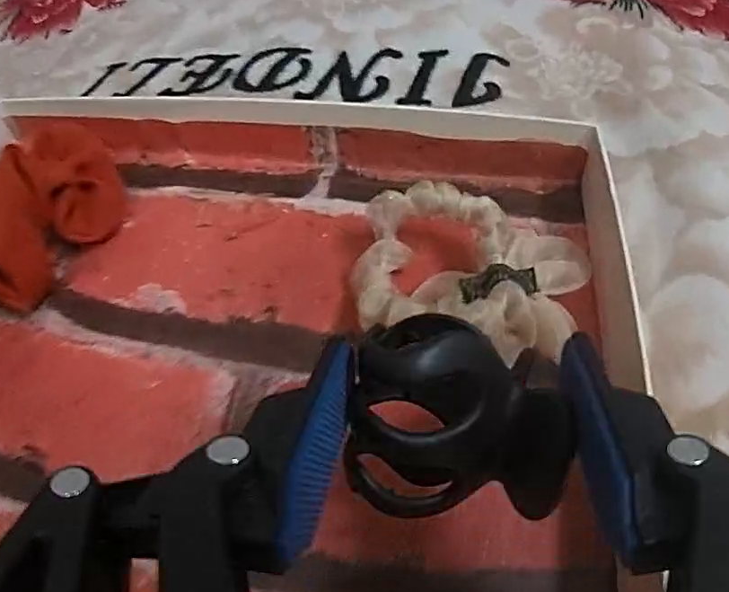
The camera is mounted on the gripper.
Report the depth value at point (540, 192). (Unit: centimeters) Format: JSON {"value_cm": 22.8}
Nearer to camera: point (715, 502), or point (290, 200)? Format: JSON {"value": "point (715, 502)"}
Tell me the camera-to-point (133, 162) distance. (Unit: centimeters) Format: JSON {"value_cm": 26.5}
